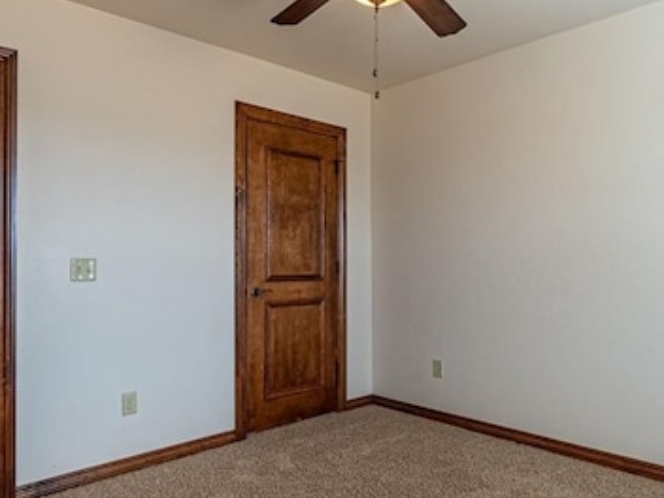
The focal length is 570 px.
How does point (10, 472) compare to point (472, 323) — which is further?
point (472, 323)

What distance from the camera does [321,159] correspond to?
13.0 feet

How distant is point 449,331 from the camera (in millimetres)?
3664

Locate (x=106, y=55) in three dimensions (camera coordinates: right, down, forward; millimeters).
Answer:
(-1124, -971, 2970)

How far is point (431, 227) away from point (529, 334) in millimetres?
995

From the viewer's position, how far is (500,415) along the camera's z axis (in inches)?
132

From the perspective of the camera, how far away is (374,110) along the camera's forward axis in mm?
4246

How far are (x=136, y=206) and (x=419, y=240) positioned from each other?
6.00ft

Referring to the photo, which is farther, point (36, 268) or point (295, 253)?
point (295, 253)

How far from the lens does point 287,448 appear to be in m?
3.22

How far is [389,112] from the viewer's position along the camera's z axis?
4128 mm

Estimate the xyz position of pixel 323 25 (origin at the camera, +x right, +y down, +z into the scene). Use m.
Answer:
(-0.03, -1.18, 3.04)

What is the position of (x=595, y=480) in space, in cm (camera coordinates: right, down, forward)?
(129, 113, 264)

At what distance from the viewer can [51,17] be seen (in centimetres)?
280

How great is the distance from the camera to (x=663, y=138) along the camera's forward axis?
2.65 metres

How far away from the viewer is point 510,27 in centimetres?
301

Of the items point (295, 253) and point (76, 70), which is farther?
point (295, 253)

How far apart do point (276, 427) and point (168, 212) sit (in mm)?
1515

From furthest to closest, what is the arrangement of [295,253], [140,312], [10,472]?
[295,253]
[140,312]
[10,472]

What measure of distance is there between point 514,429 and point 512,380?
29 cm

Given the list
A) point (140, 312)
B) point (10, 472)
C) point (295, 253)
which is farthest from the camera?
point (295, 253)

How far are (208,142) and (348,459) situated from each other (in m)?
1.95

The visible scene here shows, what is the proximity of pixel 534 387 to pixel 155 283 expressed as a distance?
220 centimetres
